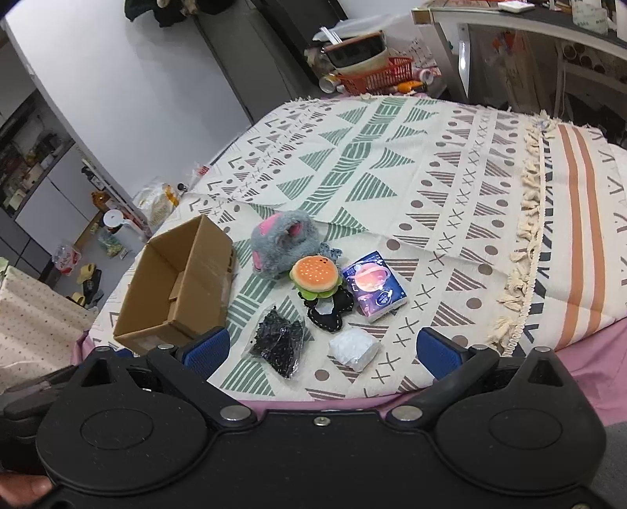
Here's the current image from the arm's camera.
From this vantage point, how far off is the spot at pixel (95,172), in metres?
about 1.296 metres
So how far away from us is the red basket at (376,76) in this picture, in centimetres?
about 64.0 centimetres
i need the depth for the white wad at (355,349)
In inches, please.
about 11.5 inches
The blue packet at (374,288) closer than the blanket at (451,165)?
yes
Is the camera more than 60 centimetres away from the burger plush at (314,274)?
no
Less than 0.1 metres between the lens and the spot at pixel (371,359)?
no
